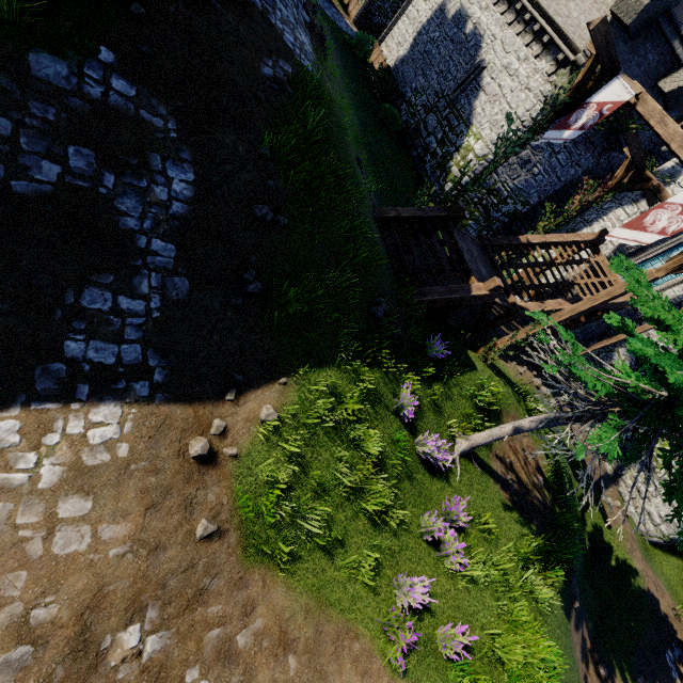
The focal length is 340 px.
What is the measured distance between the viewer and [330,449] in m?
6.03

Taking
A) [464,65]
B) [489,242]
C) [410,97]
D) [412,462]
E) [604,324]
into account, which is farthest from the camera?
[410,97]

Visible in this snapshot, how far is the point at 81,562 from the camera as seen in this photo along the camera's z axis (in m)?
3.66

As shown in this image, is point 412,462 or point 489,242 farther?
point 489,242

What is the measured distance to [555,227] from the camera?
50.6 ft

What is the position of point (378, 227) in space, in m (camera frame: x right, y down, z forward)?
(1.06, -3.27, 9.84)

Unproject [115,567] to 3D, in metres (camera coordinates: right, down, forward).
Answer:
(-2.52, 2.52, 3.82)

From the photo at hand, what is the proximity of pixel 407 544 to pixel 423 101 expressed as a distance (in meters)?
24.4

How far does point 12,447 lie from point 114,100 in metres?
4.80

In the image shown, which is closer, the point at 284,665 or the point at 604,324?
the point at 284,665

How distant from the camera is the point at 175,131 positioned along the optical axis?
214 inches

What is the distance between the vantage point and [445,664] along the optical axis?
5.57 meters

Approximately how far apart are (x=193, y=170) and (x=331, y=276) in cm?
294

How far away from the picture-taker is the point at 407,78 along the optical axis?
74.4 feet

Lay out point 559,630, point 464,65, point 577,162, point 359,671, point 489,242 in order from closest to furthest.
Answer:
point 359,671
point 559,630
point 489,242
point 577,162
point 464,65

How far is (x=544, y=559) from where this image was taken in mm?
8508

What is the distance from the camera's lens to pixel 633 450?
7.78m

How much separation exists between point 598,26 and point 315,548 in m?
13.1

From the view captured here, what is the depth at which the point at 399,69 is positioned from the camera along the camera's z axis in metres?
23.3

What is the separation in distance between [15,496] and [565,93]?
14.7 metres

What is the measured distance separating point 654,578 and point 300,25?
23.4m

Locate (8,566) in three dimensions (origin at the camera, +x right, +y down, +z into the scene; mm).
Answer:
(-3254, 2192, 3332)

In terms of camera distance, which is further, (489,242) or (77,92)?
(489,242)
